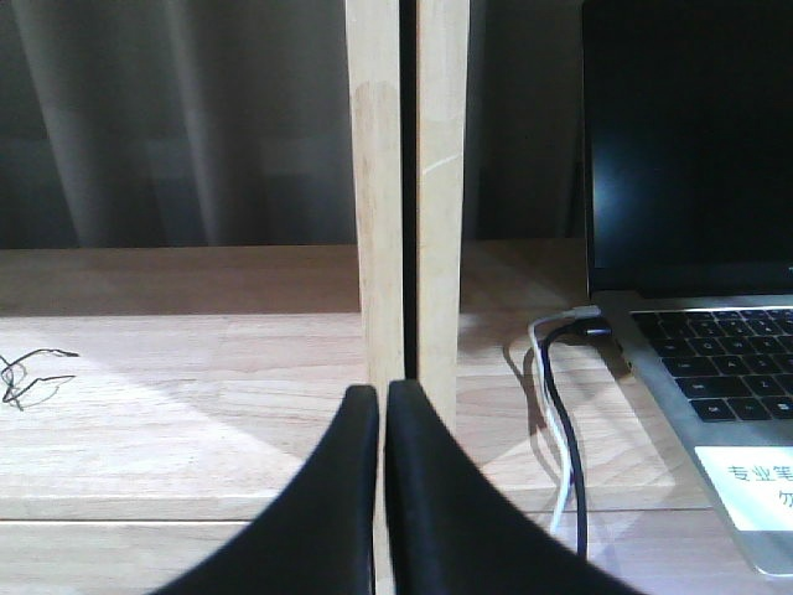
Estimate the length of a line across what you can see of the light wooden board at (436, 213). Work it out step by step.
Physical size: about 1.8 cm
Opposite edges: (416, 213), (461, 213)
Apparent size = 461 - 416 = 45 px
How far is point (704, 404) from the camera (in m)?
0.344
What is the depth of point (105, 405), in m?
0.378
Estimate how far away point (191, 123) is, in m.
0.617
